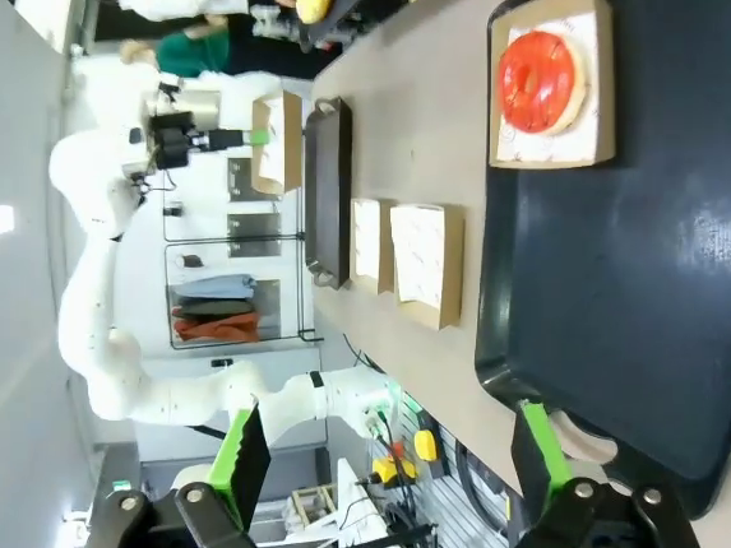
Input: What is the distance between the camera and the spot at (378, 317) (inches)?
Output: 30.8 inches
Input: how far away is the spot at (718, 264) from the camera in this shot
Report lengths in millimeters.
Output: 229 millimeters
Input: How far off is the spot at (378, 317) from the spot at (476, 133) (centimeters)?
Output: 39.4 centimeters
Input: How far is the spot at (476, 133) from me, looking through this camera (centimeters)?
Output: 47.8 centimeters
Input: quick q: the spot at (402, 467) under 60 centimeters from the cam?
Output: no
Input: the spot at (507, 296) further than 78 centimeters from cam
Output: no
